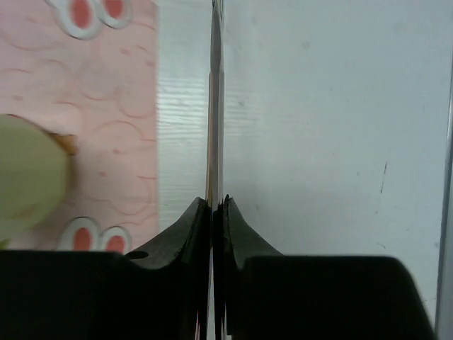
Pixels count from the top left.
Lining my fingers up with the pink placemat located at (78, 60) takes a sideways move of 10.7cm to the left.
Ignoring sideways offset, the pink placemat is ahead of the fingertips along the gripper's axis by 11.6cm.
